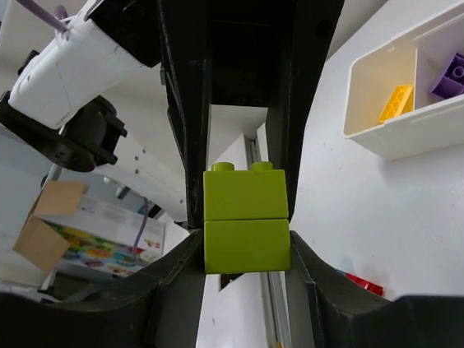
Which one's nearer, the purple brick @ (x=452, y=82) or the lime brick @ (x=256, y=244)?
lime brick
